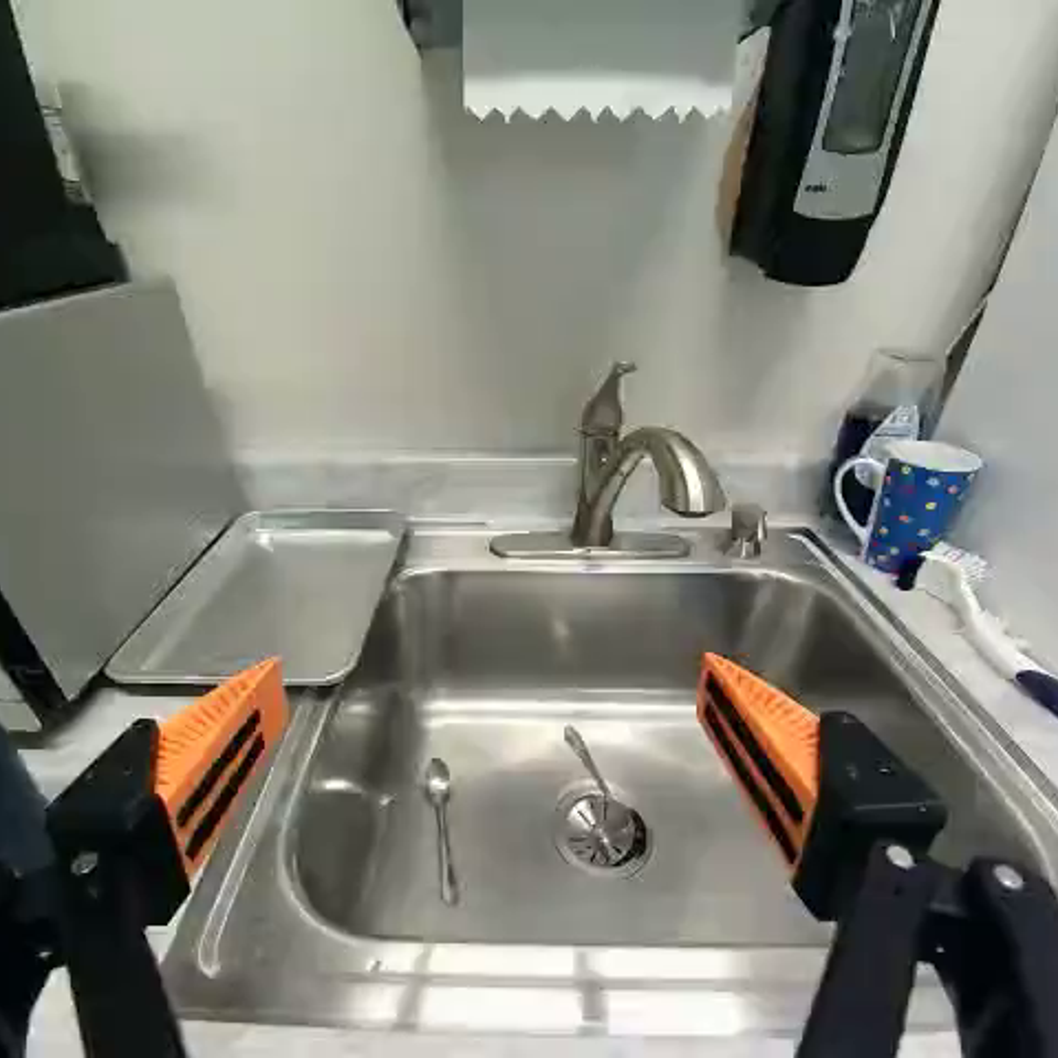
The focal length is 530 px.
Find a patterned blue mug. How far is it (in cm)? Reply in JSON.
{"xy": [924, 483], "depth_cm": 57.3}
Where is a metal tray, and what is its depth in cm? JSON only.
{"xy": [287, 585], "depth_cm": 63.6}
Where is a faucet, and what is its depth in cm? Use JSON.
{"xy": [691, 490], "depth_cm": 43.0}
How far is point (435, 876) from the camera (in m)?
0.556
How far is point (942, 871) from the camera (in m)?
0.105
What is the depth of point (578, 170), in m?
0.571
